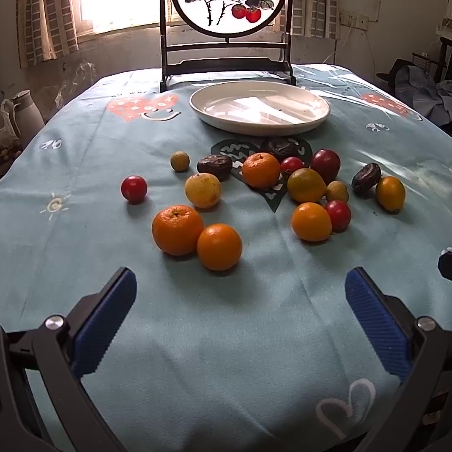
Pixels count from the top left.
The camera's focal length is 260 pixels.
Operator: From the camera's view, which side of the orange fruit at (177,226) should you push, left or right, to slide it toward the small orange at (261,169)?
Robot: left
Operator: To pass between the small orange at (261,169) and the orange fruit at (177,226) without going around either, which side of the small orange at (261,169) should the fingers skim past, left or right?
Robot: left
